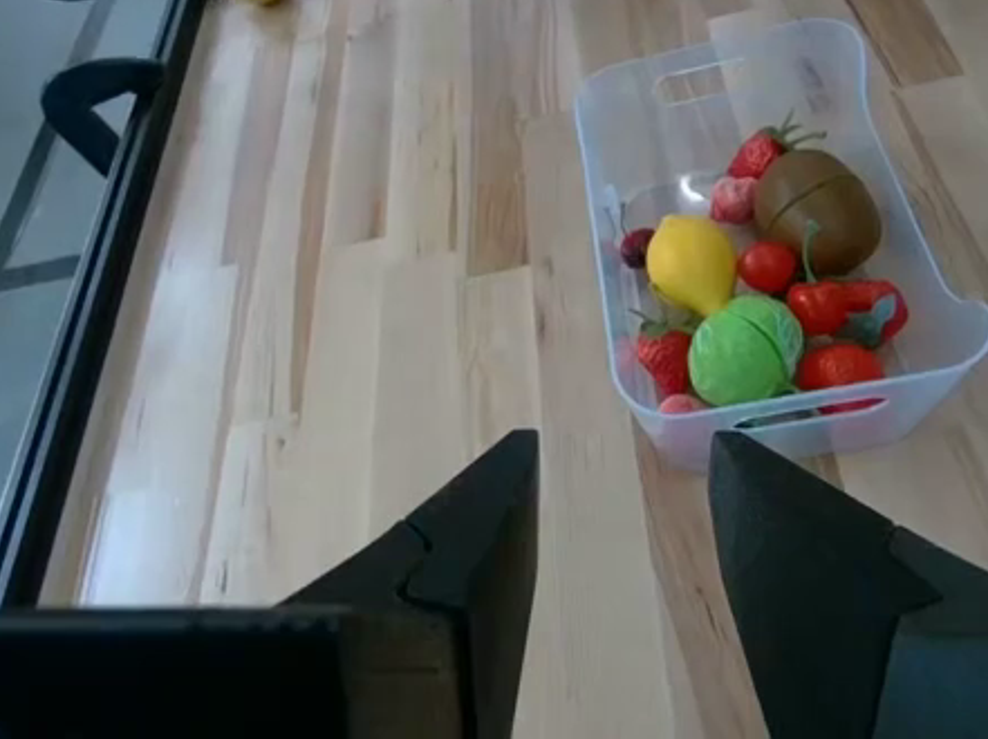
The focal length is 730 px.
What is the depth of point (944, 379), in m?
0.26
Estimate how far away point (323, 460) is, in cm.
37.4
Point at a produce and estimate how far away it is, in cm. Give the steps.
Position in the image: (807, 189)
Edges: (764, 173), (874, 249)
Span in pixels = √((874 - 764)² + (249 - 173)²) = 134 px
Actual span ≈ 6.3 cm
Depth = focal length × actual span / span in pixels = 730 × 6.3 / 134 = 34.3 cm
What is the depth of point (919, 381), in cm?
25.8
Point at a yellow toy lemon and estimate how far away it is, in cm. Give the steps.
Position in the image: (688, 254)
Edges: (649, 242), (733, 281)
Span in pixels = √((733 - 649)² + (281 - 242)²) = 93 px
Actual span ≈ 4.4 cm
Depth = focal length × actual span / span in pixels = 730 × 4.4 / 93 = 34.5 cm
